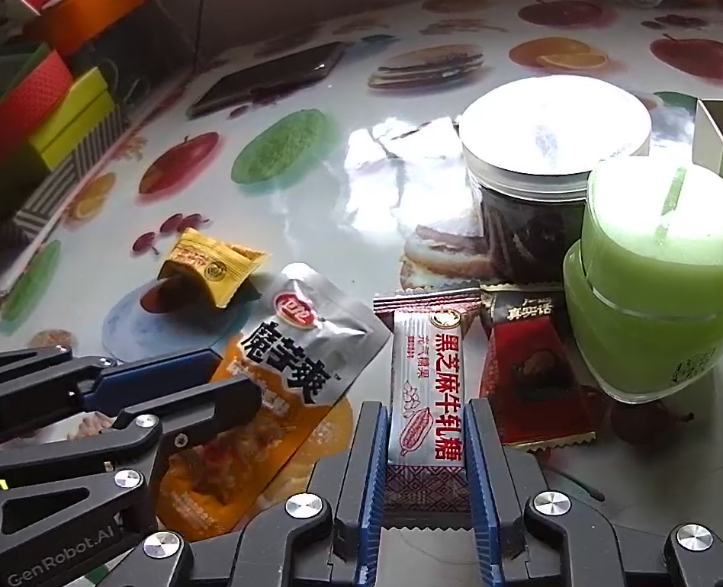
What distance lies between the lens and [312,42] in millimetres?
494

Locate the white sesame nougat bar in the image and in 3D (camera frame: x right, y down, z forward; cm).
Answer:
(426, 384), at (1.7, 2.4, 12.0)

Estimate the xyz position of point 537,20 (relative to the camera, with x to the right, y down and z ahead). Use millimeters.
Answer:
(154, -252, 356)

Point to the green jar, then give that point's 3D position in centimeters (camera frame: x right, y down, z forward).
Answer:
(659, 277), at (6.9, -0.4, 9.3)

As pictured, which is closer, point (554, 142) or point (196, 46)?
point (554, 142)

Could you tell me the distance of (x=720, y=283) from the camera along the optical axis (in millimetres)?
87

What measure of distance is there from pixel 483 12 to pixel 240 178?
0.301m

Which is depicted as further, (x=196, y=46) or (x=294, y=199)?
(x=196, y=46)

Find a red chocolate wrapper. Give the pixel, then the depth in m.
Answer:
(533, 384), 0.141 m

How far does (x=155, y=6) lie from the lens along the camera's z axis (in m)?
0.575

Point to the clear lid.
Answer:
[544, 171]

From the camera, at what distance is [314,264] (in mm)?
230

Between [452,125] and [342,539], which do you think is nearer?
[342,539]

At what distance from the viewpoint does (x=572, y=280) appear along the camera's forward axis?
128 millimetres

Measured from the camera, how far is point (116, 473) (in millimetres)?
105

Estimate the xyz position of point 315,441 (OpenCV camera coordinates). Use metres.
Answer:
(-0.018, 0.054, 0.168)

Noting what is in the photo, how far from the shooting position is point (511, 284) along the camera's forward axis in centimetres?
18.2

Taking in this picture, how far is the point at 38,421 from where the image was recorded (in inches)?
5.54

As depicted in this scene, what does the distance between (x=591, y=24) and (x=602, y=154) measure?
0.306m

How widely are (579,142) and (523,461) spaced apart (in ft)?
0.333

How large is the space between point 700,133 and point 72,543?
0.887ft
